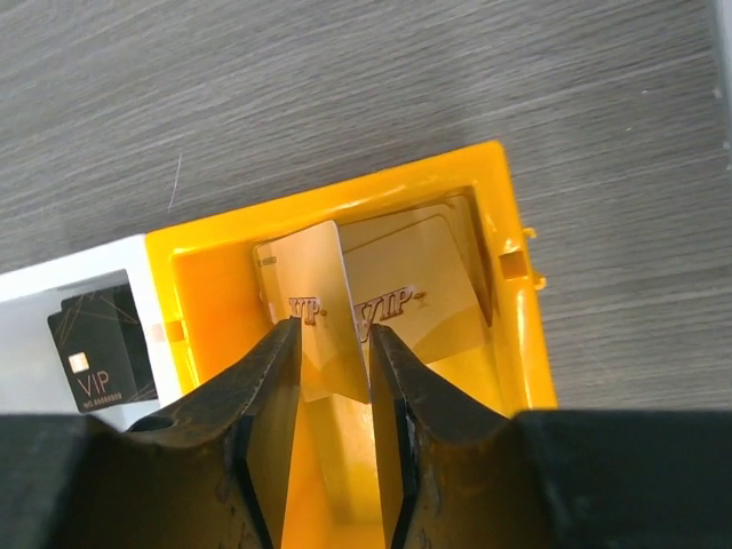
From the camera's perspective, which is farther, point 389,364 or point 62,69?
point 62,69

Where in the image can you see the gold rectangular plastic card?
[310, 286]

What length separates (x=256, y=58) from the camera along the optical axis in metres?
0.232

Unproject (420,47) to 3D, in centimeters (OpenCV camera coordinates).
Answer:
(2.3, -9.8, 21.5)

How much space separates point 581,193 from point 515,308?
0.293 feet

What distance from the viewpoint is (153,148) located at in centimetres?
25.0

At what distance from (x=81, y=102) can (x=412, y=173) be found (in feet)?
0.695

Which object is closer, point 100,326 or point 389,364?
point 389,364

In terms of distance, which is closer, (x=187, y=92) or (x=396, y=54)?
(x=396, y=54)

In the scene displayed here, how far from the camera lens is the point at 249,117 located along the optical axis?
236mm

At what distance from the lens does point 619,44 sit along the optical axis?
0.198m

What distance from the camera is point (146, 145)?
0.825ft

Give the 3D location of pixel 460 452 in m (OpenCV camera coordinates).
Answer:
(0.008, 0.016, 0.044)

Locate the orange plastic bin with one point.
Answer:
(504, 217)

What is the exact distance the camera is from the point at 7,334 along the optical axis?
0.222 metres

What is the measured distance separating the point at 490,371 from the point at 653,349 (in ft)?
0.215

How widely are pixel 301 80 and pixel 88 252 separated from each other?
12.1 cm

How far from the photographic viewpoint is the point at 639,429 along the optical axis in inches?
1.37

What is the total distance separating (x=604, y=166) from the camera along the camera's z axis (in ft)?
0.668
